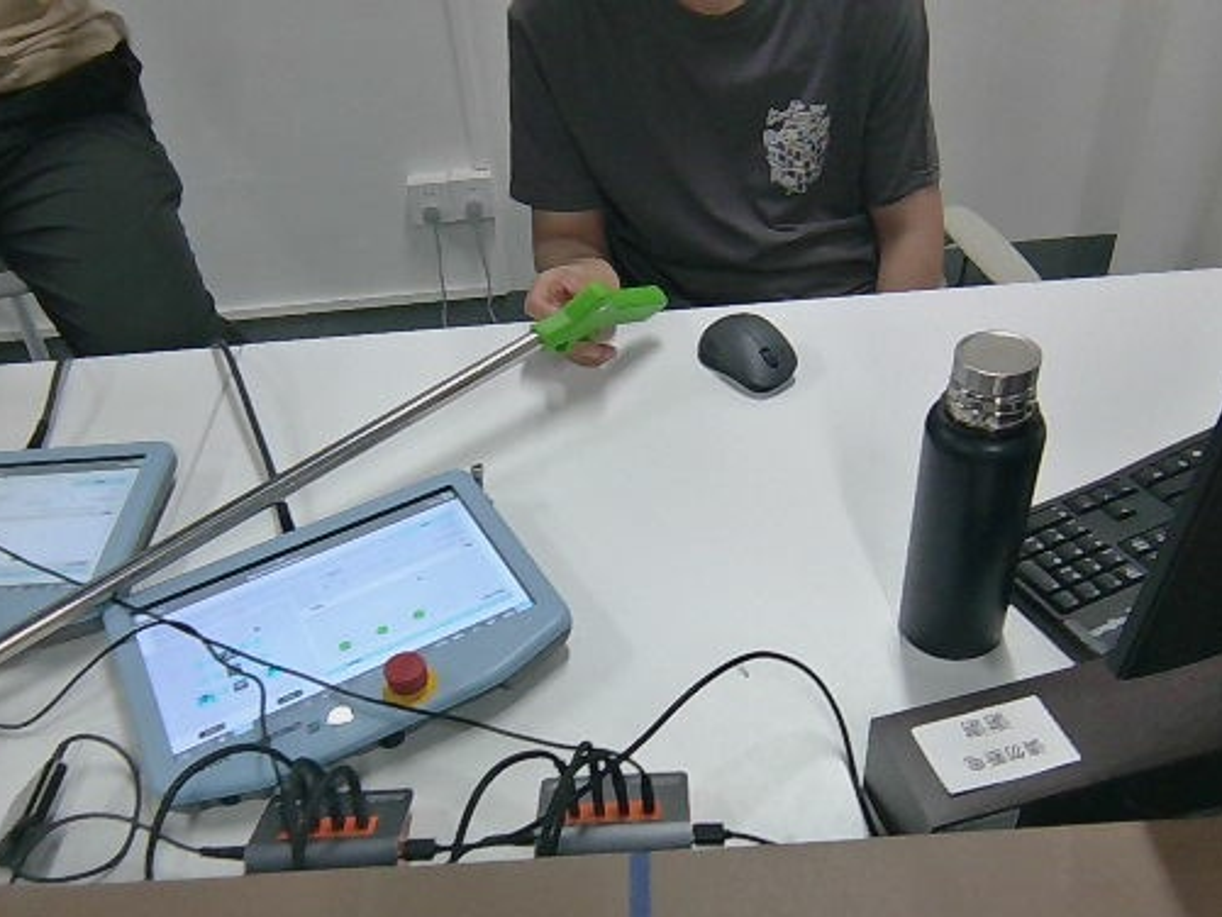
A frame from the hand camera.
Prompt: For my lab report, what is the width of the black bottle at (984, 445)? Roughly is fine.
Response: about 7 cm

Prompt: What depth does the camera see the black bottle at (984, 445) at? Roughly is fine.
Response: about 65 cm

